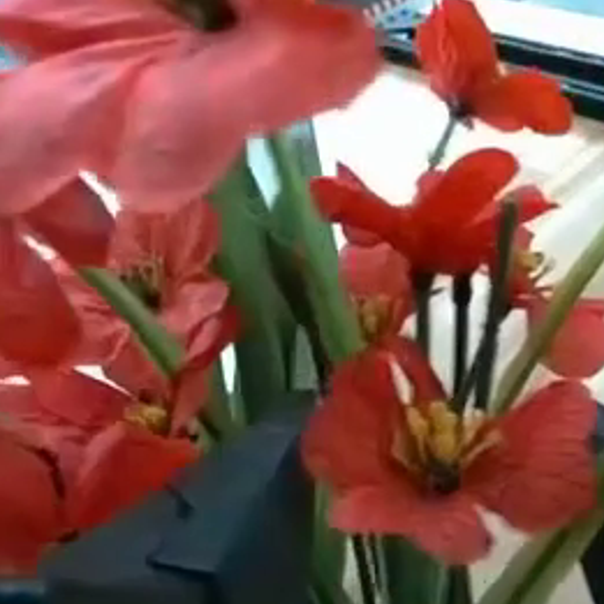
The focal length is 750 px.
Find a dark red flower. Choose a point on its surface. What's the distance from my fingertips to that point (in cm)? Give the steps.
Where the fingertips would meet: pixel (449, 433), depth ≈ 11.0 cm
Dark red flower: pixel (417, 466), depth ≈ 8.7 cm
Ahead = object depth − fingertip depth = 8.7 − 11.0 = -2.3 cm
Right of the fingertips ≈ -0.6 cm
Down from the fingertips ≈ 0.0 cm
Distance = √(ahead² + right² + down²) = √((-2.3)² + (-0.6)² + 0.0²) = 2.4 cm
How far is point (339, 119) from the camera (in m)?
0.690
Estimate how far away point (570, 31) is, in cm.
75.0
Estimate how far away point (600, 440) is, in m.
0.092
